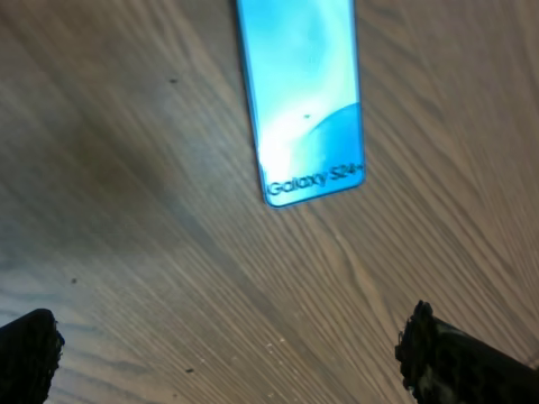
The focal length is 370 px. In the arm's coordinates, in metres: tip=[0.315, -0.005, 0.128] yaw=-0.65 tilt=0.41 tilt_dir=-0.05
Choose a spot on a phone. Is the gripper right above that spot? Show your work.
Phone: at (299, 43)
Going straight down, the gripper lands at: (159, 208)
Error right in the image: about 0.085 m
Error up in the image: about 0.098 m
Image right, in the arm's axes = (cos(yaw), sin(yaw)) = (cos(-0.65), sin(-0.65)) = (0.796, -0.605)
Image up, in the arm's axes = (-sin(yaw), cos(yaw)) = (0.605, 0.796)
Move = error right * image right + error up * image up = 0.085 * (0.796, -0.605) + 0.098 * (0.605, 0.796) = (0.127, 0.027) m
Goal = tip + move = (0.315, -0.005) + (0.127, 0.027) = (0.442, 0.022) m
Distance to move = sqrt(0.127^2 + 0.027^2) = 0.130 m
Lined up (within 0.02 m)? 0.130 >= 0.02, so no
